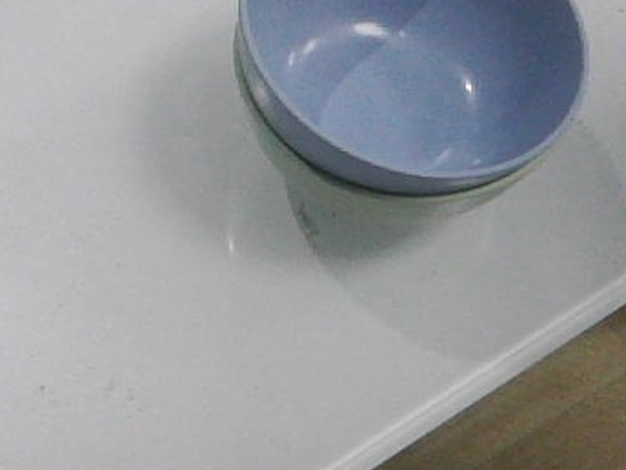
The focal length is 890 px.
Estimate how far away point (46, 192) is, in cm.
37.9
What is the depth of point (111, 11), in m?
0.413
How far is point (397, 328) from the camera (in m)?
0.355
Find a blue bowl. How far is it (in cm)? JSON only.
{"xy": [415, 71], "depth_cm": 38.3}
